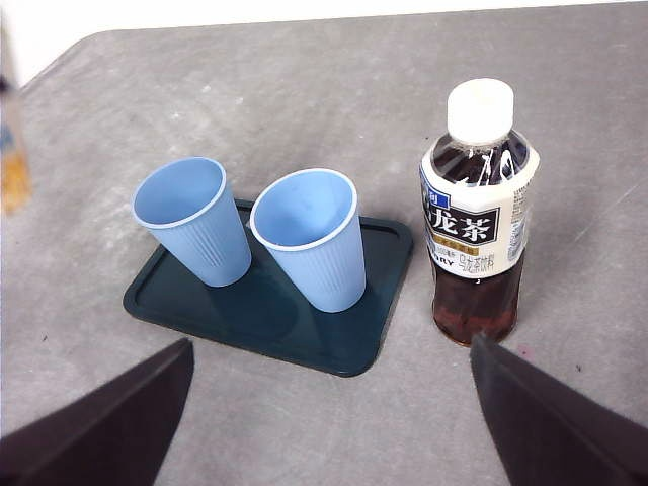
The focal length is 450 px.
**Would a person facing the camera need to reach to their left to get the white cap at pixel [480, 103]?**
Yes

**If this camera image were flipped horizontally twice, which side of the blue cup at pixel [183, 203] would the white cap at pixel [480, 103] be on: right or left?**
Right

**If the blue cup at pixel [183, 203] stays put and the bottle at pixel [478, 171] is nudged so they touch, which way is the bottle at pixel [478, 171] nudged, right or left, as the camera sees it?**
Left

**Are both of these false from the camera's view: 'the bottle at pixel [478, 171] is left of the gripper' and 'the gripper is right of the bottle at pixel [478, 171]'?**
Yes

